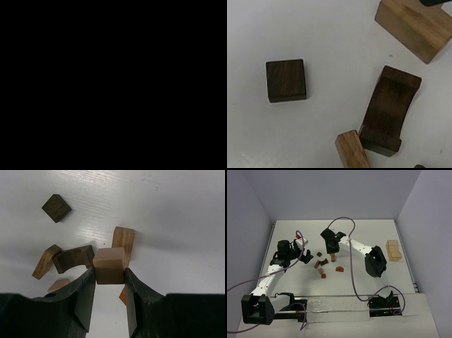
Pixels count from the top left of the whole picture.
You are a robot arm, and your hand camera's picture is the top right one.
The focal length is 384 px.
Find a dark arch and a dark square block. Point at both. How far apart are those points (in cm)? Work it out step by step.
Dark arch: pixel (389, 110), depth ≈ 29.6 cm
Dark square block: pixel (286, 79), depth ≈ 29.8 cm
Gap in the image plane ≈ 8.4 cm
Depth gap = 29.8 - 29.6 = 0.2 cm
Distance = sqrt(gap in the image plane^2 + depth gap^2) = sqrt(8.4^2 + 0.2^2) = 8.4 cm
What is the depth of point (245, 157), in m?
0.30
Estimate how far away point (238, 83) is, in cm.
31.2
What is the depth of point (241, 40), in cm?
32.0
